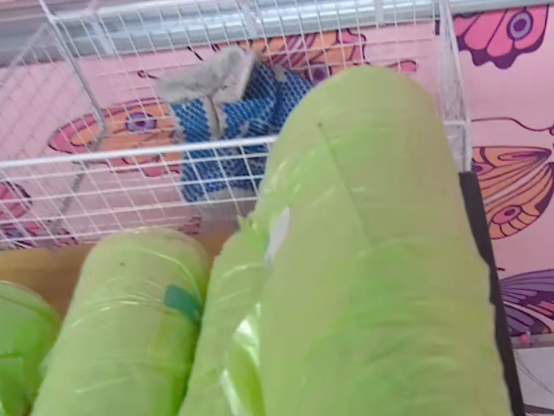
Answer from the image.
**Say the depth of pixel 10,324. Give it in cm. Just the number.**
23

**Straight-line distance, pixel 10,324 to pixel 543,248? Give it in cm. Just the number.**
48

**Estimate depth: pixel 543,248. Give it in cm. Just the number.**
53

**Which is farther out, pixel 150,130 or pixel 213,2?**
pixel 150,130

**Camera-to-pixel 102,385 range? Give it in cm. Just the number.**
19

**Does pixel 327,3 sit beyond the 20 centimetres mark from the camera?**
yes

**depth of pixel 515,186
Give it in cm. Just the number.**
49

